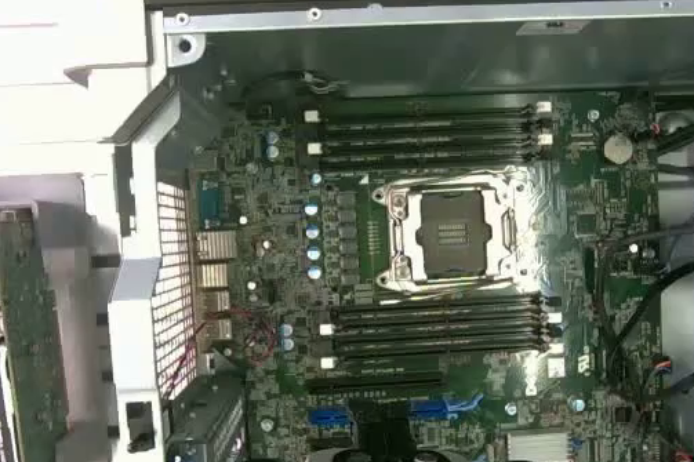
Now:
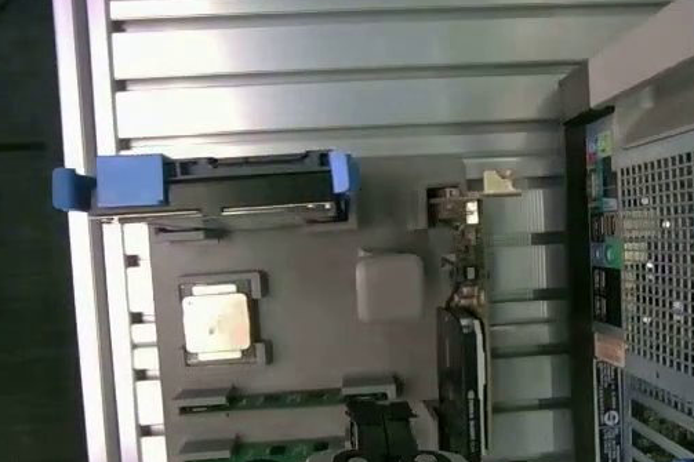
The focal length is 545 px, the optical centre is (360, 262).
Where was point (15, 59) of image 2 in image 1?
out of view
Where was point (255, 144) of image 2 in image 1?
out of view
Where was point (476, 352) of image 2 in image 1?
[1, 382]
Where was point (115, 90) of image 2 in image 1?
out of view
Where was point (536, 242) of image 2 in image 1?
hidden
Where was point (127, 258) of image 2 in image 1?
out of view
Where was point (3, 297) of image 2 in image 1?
out of view
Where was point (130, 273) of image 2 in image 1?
out of view
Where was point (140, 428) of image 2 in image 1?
out of view
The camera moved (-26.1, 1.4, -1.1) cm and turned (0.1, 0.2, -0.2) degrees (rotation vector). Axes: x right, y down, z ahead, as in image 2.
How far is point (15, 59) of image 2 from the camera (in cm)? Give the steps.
Match in image 1: out of view, so can't triangulate
Depth by eye ≈ 118.5 cm
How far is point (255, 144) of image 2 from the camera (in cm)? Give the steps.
Match in image 1: out of view, so can't triangulate
Depth by eye ≈ 37.4 cm
